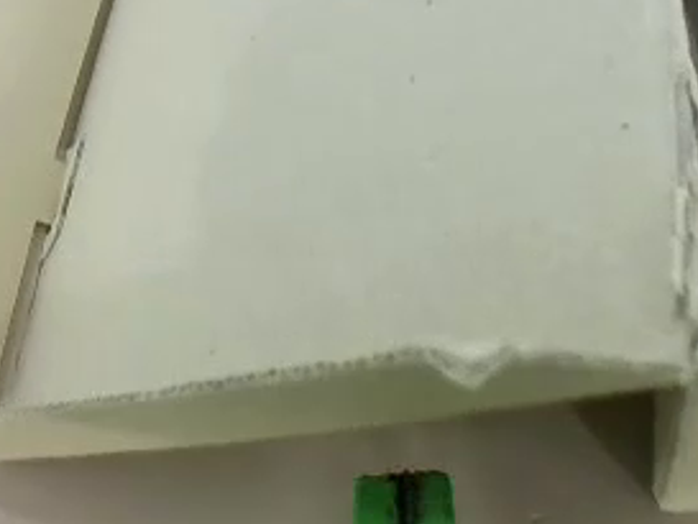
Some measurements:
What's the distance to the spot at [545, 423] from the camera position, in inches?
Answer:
That's 8.2 inches.
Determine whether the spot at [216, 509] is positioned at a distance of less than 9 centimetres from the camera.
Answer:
nope
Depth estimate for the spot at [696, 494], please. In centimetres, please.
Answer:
It's 16.6 centimetres away.
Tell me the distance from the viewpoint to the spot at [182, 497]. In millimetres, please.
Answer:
227 millimetres.
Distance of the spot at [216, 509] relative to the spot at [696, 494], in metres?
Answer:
They're about 0.116 metres apart.
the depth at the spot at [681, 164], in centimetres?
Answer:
Maybe 9.6 centimetres.
